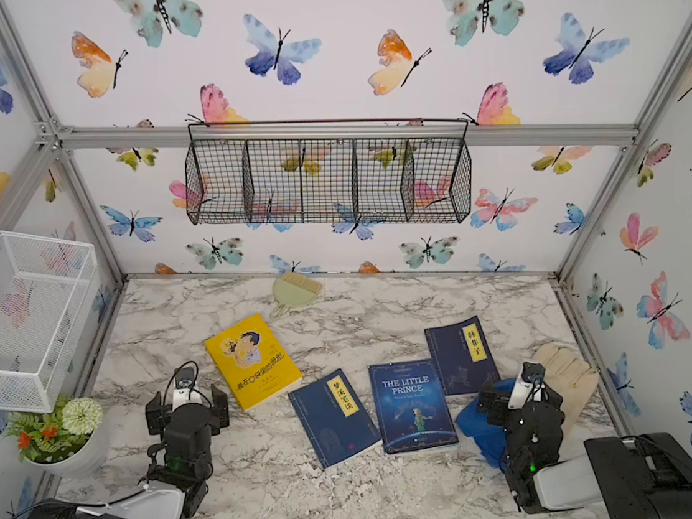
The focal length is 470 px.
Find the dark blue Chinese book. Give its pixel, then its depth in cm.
(339, 429), 94.3 cm
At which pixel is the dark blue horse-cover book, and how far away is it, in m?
(460, 351), 1.069 m
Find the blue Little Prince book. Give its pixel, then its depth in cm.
(413, 414), 96.8 cm
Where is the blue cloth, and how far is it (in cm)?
(473, 422), 94.4 cm
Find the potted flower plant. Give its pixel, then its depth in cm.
(68, 439), 79.0 cm
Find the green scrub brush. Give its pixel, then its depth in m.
(292, 290), 1.203 m
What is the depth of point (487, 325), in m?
1.131
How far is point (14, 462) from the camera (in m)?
0.788
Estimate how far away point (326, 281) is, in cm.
122.7
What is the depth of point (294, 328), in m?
1.125
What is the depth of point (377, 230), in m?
1.176
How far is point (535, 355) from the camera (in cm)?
106.9
